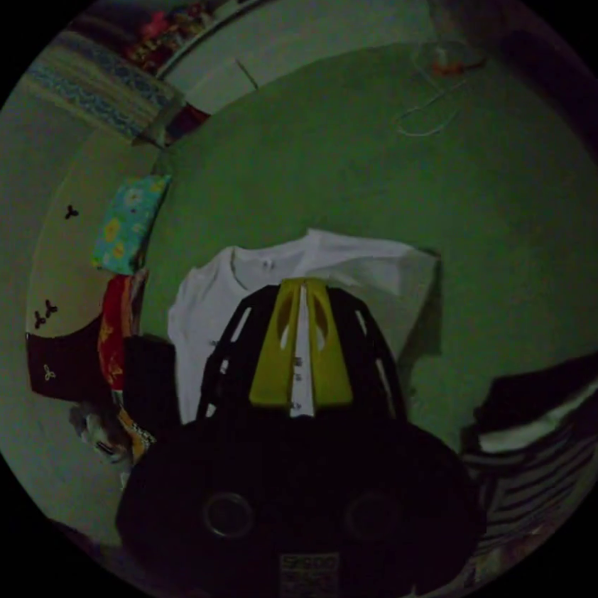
pixel (480,313) observed depth: 19 centimetres
estimated 3D distance, pixel (429,238) to pixel (236,222): 40 centimetres
pixel (236,222) depth estimate: 44 centimetres
pixel (448,231) range from camera: 22 centimetres
pixel (429,238) z-depth: 24 centimetres
depth of pixel (192,190): 59 centimetres
pixel (274,241) to pixel (448,231) straight line: 29 centimetres
proximity winner pixel (313,246) vs pixel (274,241): Pixel (313,246)
